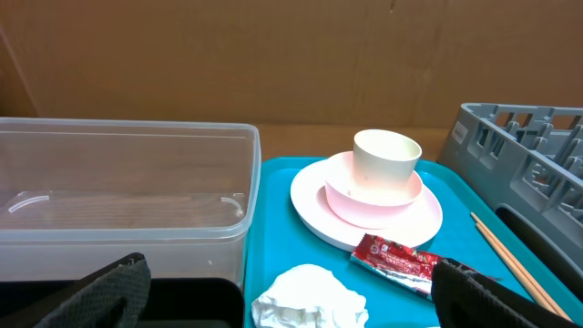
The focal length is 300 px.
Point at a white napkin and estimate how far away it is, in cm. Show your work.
Location: (306, 300)
Edges: (260, 296), (361, 296)
Size in pixels = 361 - 260 = 101 px
Physical size ≈ 8.0 cm
Distance = focal length × physical size / size in pixels = 300 × 8.0 / 101 = 23.8 cm
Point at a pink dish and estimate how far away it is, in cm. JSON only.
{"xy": [369, 213], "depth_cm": 32.5}
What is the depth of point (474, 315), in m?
0.075
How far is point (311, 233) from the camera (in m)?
0.339
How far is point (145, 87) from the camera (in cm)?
58.1
